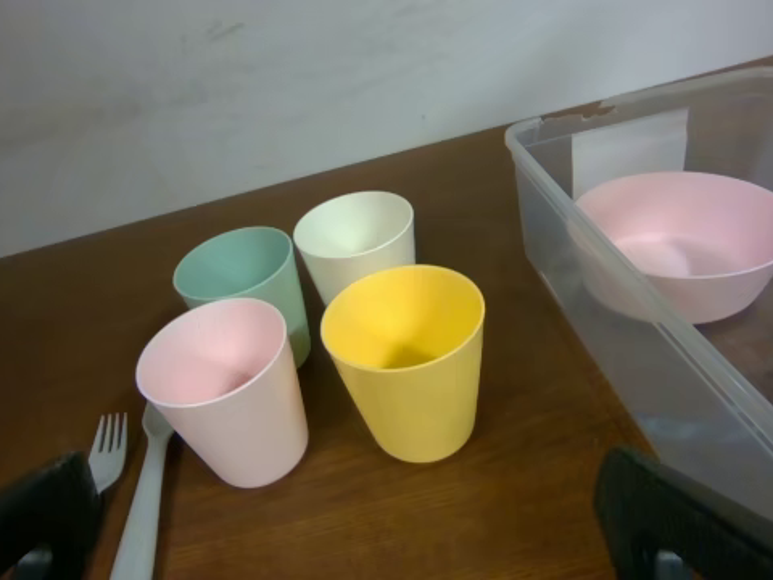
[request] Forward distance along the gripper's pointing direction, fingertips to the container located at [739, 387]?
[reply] Approx. 7.2 cm
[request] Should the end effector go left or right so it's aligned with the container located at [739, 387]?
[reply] Right
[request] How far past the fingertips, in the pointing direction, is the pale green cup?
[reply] Approx. 26.6 cm
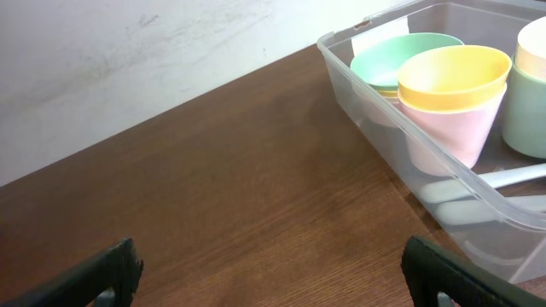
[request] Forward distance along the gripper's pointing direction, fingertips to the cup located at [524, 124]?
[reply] Approx. 14.7 cm
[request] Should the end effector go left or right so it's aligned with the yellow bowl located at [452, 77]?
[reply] Right
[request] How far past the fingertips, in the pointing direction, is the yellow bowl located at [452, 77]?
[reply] Approx. 17.9 cm
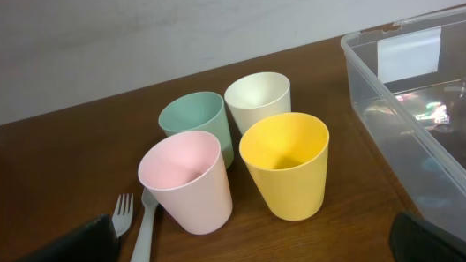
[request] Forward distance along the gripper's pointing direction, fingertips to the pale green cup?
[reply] Approx. 26.6 cm
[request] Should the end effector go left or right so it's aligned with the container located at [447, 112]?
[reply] Right
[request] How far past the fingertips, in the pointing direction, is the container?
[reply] Approx. 25.6 cm
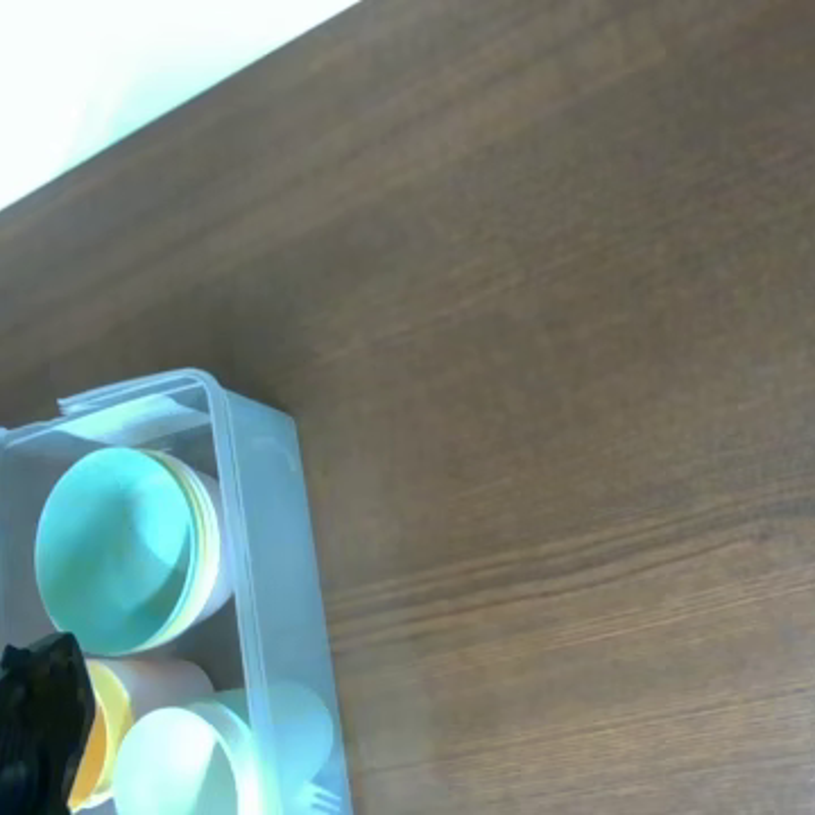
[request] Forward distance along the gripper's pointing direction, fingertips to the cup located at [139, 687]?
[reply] Approx. 22.2 cm
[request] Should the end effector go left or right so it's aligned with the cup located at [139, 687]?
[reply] Left
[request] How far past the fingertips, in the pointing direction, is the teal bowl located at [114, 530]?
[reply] Approx. 32.4 cm
